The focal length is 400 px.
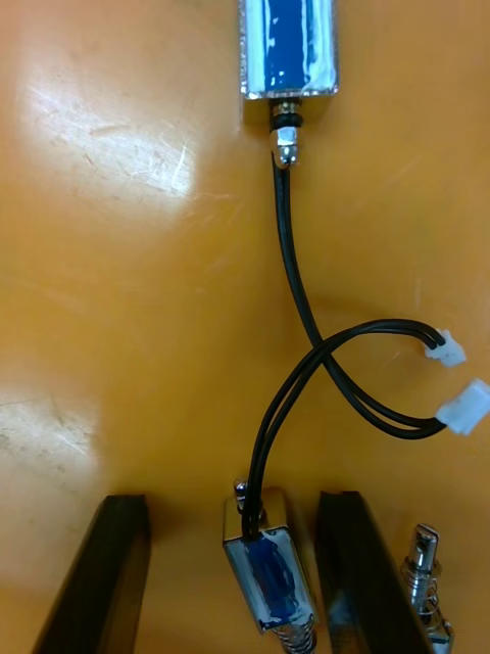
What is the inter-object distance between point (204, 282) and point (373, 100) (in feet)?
0.163

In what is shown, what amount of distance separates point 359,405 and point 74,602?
2.68 inches

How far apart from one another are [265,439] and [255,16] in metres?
0.082

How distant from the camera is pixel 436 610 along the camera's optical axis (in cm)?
10.1

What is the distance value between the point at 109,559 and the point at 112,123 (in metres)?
0.087

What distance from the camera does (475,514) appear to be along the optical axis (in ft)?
0.332

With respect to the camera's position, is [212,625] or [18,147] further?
[212,625]

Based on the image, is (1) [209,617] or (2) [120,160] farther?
(1) [209,617]

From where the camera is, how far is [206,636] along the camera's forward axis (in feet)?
0.364

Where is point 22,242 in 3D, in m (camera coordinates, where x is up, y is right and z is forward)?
(0.016, -0.045, 0.085)

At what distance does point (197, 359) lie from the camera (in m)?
0.091

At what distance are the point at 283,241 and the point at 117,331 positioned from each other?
0.041 m

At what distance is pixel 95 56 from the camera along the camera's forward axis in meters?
0.077

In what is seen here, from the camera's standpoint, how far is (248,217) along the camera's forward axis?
3.30 inches

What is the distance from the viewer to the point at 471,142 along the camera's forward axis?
0.265ft

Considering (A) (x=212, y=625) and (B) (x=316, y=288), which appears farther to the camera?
(A) (x=212, y=625)

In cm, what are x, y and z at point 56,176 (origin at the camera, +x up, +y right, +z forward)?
(2.9, -3.7, 8.2)

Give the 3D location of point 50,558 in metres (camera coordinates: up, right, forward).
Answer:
(-0.064, -0.049, 0.104)

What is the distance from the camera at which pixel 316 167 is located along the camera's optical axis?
0.082 meters

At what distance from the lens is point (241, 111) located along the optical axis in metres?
0.079

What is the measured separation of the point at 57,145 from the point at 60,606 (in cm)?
8.7
